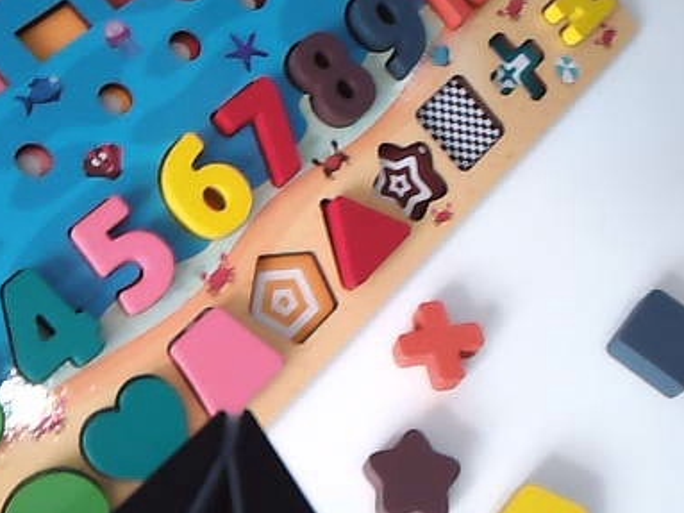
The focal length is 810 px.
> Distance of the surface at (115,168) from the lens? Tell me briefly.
Maybe 27.2 cm.
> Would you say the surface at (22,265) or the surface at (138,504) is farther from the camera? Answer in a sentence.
The surface at (22,265) is further.
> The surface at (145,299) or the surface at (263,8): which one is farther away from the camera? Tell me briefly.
Probably the surface at (263,8).
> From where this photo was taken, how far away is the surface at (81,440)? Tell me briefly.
Depth: 24.3 cm.
